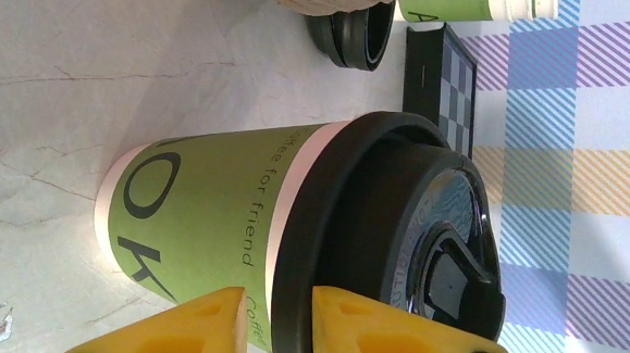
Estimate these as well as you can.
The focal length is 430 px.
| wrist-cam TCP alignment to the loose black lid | right 53 millimeters and up 15 millimeters |
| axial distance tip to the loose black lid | 211 millimeters |
